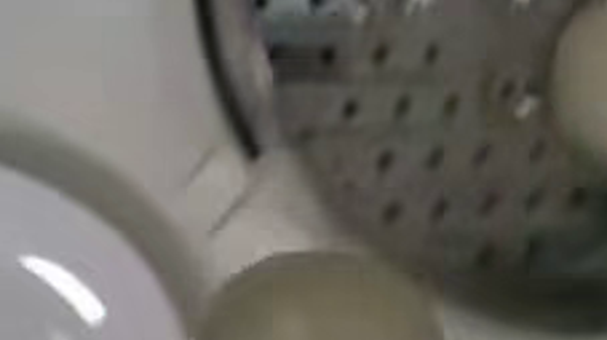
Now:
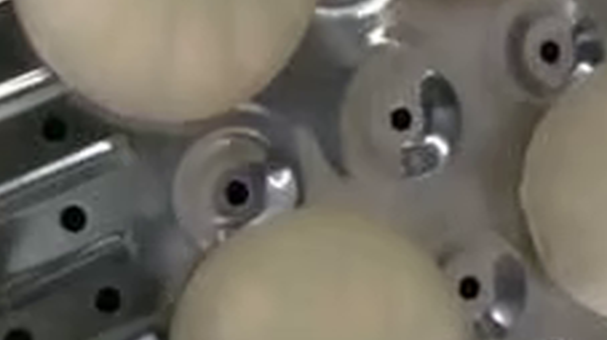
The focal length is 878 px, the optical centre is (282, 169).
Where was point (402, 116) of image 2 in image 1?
out of view
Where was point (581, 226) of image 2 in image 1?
[589, 68]
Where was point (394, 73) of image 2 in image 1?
out of view
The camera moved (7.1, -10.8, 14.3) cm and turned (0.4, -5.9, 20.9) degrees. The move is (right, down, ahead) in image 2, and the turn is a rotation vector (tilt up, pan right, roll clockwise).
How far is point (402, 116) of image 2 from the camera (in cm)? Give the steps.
Match in image 1: out of view, so can't triangulate
Estimated depth ≈ 24.5 cm
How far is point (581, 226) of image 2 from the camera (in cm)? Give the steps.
Match in image 1: (589, 68)
Lens distortion: small
Without the rotation = (589, 68) rotated by (-0.4, 5.9, -20.9) degrees = (634, -53)
Parallax in y = -53 − 226 = -279 px
Pixels from centre = -53 − 169 = -222 px
Depth = (focal length × move down − pixels from centre × move ahead) ÷ parallax = (878 × (-10.8) − (-222) × 14.3) ÷ (-279) = (-9482.4 − (-3174.6)) ÷ (-279) = -6307.8 ÷ (-279) = 22.6 cm
